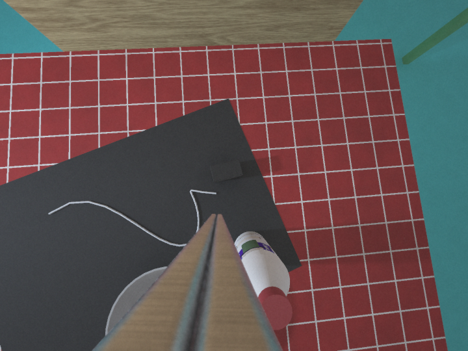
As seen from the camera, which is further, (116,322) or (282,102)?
(282,102)

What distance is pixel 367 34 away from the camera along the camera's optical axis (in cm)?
123.8

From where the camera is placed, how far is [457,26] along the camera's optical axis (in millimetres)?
944

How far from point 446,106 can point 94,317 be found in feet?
7.09

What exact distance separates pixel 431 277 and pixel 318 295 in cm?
23.0

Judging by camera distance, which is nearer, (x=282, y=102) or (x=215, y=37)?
(x=282, y=102)

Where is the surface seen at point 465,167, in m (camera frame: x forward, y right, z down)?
(1.170, 1.644, -0.058)

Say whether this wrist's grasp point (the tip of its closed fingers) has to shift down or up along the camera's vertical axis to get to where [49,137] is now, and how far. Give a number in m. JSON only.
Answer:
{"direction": "up", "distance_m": 0.102}

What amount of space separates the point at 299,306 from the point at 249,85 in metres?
0.44

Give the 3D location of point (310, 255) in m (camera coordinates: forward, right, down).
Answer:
(0.319, 0.148, 0.155)

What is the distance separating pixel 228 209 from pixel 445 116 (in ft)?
6.07

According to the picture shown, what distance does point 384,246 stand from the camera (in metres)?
0.33

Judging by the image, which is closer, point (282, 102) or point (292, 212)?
point (292, 212)

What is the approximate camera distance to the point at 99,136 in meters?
0.32

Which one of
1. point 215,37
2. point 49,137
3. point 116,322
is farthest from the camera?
point 215,37

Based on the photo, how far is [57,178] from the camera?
31.3cm

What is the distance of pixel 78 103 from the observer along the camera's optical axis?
0.33 metres

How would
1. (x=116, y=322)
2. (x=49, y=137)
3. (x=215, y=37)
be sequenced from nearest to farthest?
1. (x=116, y=322)
2. (x=49, y=137)
3. (x=215, y=37)

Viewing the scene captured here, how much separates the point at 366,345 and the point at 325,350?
7.9cm

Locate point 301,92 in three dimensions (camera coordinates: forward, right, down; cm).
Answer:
(35.0, 14.4, -17.7)

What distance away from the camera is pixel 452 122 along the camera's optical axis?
3.932ft

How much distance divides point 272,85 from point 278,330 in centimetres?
47.9

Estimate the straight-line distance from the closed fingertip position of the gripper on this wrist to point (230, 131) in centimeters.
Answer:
26.7

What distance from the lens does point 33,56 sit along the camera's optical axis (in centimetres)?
33.4

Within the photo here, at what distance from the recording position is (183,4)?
1.384ft

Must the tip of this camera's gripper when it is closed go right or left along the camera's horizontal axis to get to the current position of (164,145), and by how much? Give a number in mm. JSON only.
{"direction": "left", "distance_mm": 129}

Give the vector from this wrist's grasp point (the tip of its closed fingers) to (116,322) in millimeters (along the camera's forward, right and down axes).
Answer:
(163, -175, 201)
